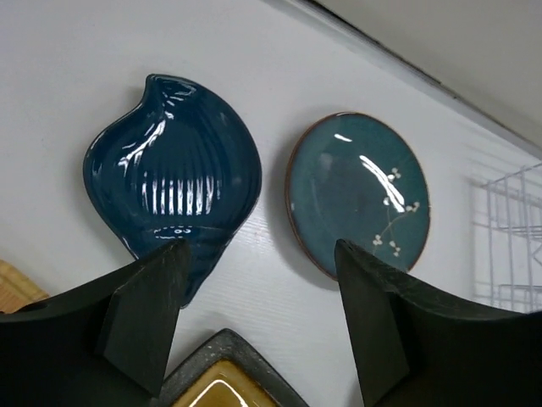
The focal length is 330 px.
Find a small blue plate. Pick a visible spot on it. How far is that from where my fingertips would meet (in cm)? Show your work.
Where the fingertips would meet: at (260, 244), depth ≈ 14.9 cm
Small blue plate: at (172, 171), depth ≈ 31.3 cm
Forward = object depth - fingertip depth = 31.3 - 14.9 = 16.4 cm
Right of the fingertips ≈ -9.0 cm
Down from the fingertips ≈ -5.1 cm
Straight-line distance = √(forward² + right² + down²) = √(16.4² + (-9.0)² + (-5.1)²) = 19.4 cm
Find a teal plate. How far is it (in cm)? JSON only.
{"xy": [356, 186], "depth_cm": 41.8}
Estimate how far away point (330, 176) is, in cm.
40.1
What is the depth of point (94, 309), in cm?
7.2
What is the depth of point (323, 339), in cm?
37.7
